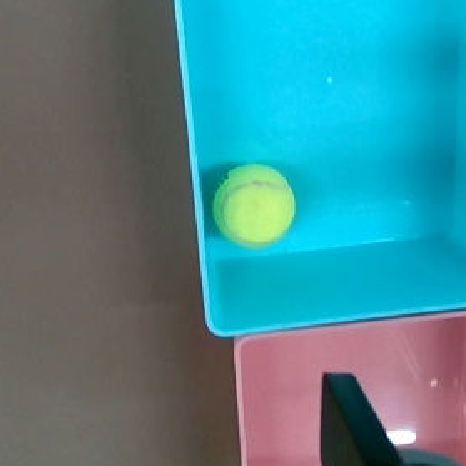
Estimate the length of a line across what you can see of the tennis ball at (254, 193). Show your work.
Physical span ≈ 6.5 cm
Endpoints: (254, 164), (254, 248)
Span in pixels = 248 - 164 = 84 px
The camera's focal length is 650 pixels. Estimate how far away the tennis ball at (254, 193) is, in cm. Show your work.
Distance from the camera = focal length · physical span / span in pixels = 650 · 6.5 / 84 = 50.3 cm
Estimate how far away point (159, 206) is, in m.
0.55
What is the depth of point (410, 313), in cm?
47.5
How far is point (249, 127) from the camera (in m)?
0.53
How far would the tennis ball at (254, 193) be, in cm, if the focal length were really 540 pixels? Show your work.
Distance from the camera = focal length · physical span / span in pixels = 540 · 6.5 / 84 = 41.8 cm
